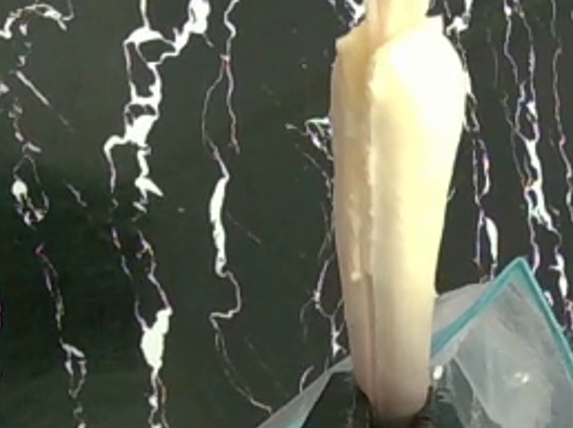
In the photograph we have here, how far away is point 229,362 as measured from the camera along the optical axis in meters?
0.41

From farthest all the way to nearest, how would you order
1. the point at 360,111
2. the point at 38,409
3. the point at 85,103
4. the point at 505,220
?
the point at 505,220
the point at 85,103
the point at 38,409
the point at 360,111

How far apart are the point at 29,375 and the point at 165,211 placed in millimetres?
97

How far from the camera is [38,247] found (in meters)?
0.37

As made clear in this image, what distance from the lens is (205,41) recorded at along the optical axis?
0.45 m

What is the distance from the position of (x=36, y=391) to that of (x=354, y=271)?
280 mm

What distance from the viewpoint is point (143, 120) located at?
0.41 metres

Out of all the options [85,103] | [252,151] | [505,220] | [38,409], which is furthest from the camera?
[505,220]

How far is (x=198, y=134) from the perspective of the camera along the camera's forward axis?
431 millimetres

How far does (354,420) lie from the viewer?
0.12 m

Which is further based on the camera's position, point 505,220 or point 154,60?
point 505,220

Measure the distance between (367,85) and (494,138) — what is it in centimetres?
48.8

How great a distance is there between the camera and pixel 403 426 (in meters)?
0.12

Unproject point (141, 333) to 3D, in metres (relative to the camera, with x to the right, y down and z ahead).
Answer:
(-0.063, 0.053, 0.390)

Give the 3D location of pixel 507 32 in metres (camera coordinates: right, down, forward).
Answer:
(0.152, -0.125, 0.593)

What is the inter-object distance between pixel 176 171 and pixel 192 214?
0.068ft

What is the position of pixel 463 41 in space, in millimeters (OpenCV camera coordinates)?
(115, -112, 563)

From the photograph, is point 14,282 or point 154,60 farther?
point 154,60

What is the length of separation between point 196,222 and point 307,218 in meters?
0.07

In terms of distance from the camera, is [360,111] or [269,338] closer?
[360,111]

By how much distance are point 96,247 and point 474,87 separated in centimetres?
28.4

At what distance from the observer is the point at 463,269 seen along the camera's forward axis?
51.9cm

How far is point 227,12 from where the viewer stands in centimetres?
45.8
